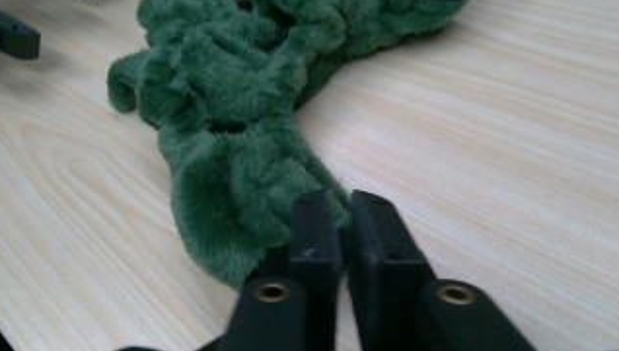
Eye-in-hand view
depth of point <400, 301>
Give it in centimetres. That's 7.3 centimetres.
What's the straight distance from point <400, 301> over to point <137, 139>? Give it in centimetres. Just about 19.0 centimetres.
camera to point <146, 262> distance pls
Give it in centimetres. I'd estimate 17.6 centimetres.
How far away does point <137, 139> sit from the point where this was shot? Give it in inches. It's roughly 8.8 inches from the lens.
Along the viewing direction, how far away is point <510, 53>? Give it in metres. I'd estimate 0.224 metres.
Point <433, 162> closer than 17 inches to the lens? yes
